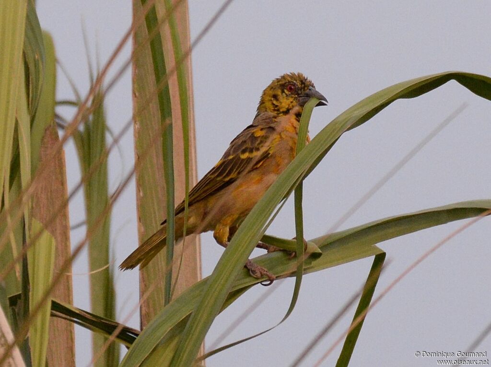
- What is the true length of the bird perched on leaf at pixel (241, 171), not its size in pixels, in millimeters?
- The span of the bird perched on leaf at pixel (241, 171) along its longest direction is 142 mm.
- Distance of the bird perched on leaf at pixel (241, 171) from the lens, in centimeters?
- The bird perched on leaf at pixel (241, 171) appears at a camera distance of 50.2 cm.
